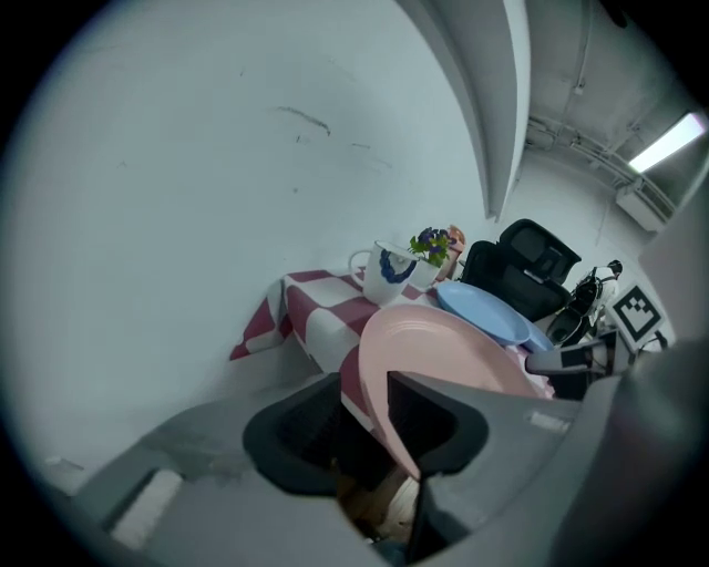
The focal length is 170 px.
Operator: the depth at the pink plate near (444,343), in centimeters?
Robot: 19.4 cm
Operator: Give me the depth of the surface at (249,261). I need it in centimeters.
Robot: 21.2 cm
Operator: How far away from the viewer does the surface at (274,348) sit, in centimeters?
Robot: 28.2 cm
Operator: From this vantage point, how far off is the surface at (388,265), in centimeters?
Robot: 23.3 cm
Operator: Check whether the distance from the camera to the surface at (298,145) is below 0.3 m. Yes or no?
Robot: yes
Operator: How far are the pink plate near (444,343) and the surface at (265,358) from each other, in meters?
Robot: 0.307 m
